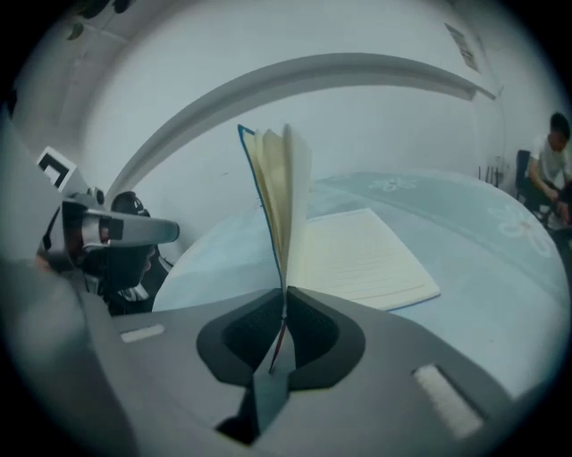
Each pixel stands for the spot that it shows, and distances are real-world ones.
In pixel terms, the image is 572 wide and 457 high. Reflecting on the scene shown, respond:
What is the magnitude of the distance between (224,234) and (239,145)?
0.70 m

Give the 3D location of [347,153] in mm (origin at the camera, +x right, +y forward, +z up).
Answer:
(396, 787, 470)

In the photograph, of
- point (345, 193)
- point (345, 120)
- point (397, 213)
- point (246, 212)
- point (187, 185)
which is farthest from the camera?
point (187, 185)

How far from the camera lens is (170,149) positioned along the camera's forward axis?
810 mm

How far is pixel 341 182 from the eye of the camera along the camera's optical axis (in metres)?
0.58

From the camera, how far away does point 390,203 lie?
0.26 metres

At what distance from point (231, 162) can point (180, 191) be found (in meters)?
0.54

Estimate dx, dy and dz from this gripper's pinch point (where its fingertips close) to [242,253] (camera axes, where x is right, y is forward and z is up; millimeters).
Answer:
(-88, 170, -7)

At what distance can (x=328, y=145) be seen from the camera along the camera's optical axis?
2.557 ft

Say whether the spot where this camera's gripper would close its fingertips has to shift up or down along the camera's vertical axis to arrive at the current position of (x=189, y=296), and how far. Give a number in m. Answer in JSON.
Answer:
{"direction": "down", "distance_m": 0.072}

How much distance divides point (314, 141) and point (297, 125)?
151 mm

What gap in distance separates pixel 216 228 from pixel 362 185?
1.945 feet

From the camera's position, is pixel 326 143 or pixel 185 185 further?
pixel 185 185

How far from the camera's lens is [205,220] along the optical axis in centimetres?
105.9

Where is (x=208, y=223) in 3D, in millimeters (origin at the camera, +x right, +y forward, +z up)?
(-676, 1068, 13)

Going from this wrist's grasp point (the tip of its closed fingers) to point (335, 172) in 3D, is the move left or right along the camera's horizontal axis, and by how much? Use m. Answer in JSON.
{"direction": "right", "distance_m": 0.331}

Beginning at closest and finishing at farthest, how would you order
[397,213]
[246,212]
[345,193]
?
[397,213] < [345,193] < [246,212]

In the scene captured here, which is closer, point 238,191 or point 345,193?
point 345,193

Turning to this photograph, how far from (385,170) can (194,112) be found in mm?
1413

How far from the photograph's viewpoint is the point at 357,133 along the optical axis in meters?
0.72

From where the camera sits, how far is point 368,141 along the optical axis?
737mm

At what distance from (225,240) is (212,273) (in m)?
0.14

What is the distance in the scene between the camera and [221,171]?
889 millimetres

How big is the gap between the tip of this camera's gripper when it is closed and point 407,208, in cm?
28.8

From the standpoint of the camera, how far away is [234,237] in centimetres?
36.5

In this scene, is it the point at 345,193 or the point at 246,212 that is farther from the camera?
the point at 246,212

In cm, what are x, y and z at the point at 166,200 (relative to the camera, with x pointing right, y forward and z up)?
(-112.0, 99.9, 23.1)
